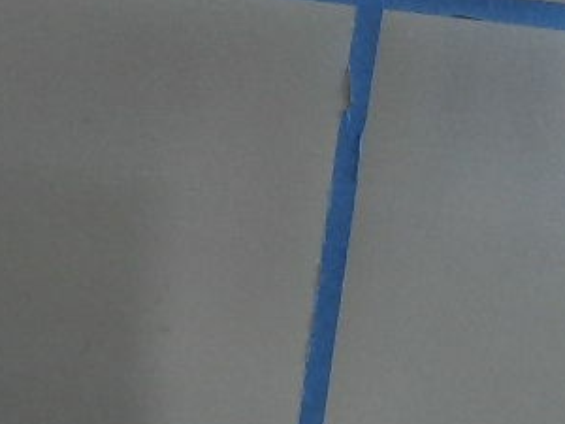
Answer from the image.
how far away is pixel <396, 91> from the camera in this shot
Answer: Roughly 33.9cm
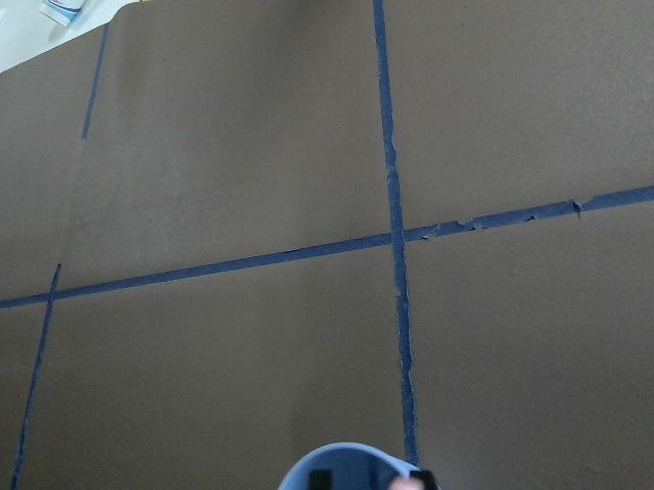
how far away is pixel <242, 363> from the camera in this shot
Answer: Roughly 39.6cm
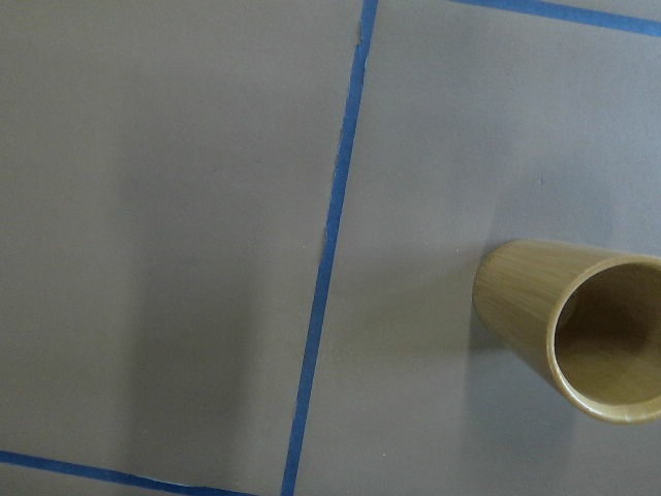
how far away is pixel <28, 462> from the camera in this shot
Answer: Roughly 37.4cm
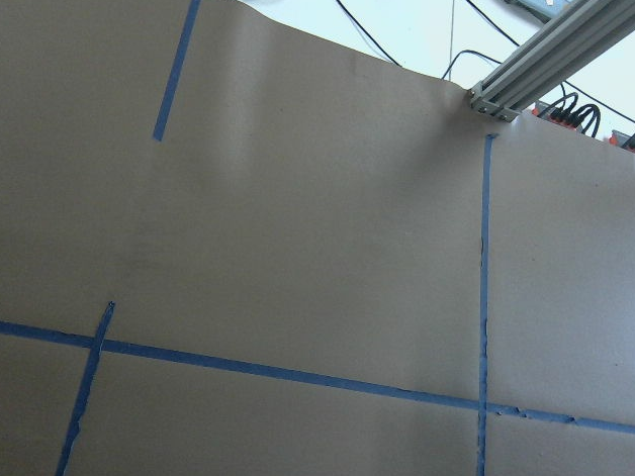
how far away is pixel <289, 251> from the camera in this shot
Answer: Roughly 49.4cm
